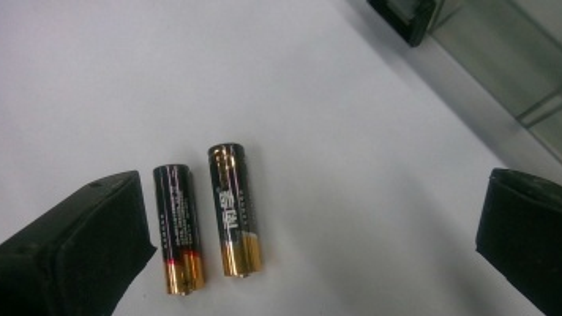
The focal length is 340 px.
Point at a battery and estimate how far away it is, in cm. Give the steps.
Pixel: (174, 185)
Edge pixels: (171, 164), (186, 293)
Apparent span = sqrt((186 - 171)^2 + (293 - 164)^2) = 130 px
True span ≈ 4.9 cm
Depth = focal length * true span / apparent span = 340 * 4.9 / 130 = 12.8 cm
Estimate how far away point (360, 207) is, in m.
0.129
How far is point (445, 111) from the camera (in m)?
0.127
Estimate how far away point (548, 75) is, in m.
0.090
